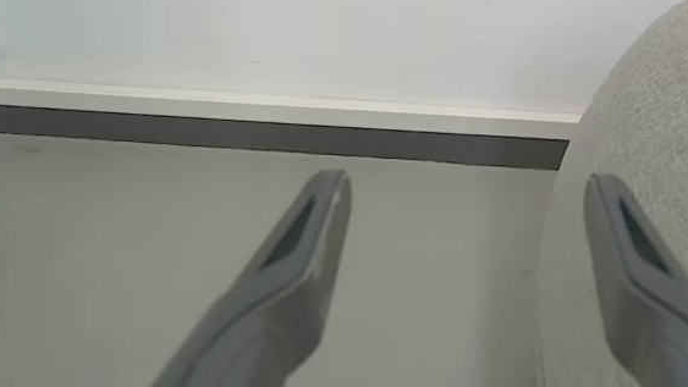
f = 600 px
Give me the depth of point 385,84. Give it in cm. Maybe 59.1 centimeters.
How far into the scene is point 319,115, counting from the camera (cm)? I'd estimate 61.7 centimeters.
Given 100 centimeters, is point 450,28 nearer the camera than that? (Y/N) Y.
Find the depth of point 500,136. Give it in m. The camera is 0.596 meters from point 500,136.
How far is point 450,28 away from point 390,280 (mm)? My estimate is 232 millimeters.
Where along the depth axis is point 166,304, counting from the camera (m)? Maybe 0.527 meters.
